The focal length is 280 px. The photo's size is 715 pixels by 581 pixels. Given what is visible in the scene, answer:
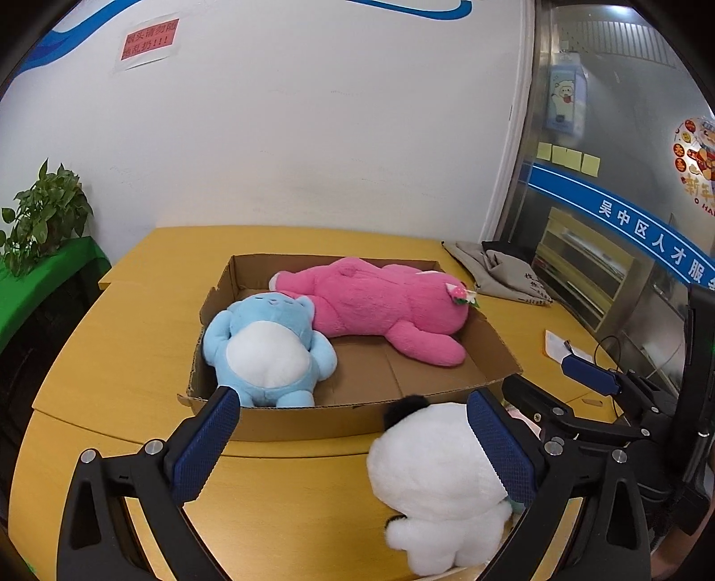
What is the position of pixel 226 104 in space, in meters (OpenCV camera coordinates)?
(-0.436, -0.690, 0.655)

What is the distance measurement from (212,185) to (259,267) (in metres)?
0.558

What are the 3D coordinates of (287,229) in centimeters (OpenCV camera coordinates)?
(-24.1, -28.0, 91.5)

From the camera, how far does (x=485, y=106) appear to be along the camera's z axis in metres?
0.741

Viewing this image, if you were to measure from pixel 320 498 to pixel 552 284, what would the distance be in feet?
3.429

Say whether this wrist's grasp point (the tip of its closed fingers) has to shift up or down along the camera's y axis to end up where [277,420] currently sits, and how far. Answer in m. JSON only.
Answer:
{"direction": "down", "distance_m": 0.084}

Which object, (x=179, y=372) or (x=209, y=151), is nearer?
(x=179, y=372)

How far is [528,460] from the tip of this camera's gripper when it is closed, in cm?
8.8

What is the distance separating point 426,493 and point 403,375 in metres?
0.238

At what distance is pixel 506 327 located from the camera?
0.602 m

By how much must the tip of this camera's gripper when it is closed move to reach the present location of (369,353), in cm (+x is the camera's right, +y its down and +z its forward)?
(2.3, 4.1, 32.9)

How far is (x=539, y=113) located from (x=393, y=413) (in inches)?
50.21

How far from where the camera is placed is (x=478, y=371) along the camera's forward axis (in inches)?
17.91

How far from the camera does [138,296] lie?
0.485 meters

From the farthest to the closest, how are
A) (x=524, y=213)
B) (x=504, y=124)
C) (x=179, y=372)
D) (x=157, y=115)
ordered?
(x=524, y=213) > (x=504, y=124) > (x=157, y=115) > (x=179, y=372)

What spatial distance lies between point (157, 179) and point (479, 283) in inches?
46.37

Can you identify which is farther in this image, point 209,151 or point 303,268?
point 209,151

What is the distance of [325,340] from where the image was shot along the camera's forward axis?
39.6cm

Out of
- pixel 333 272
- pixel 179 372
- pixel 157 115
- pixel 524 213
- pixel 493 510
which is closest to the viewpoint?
pixel 493 510

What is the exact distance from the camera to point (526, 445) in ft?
0.247

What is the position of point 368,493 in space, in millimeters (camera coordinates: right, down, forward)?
(15, 211, 261)

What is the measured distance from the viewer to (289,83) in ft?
2.142

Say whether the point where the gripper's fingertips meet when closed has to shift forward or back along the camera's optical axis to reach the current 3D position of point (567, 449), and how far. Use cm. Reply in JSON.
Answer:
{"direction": "back", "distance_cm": 6.4}

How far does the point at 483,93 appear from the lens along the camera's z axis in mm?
710

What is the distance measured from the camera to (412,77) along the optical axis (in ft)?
2.213

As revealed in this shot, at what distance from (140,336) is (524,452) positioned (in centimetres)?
56.0

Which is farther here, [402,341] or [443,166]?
[443,166]
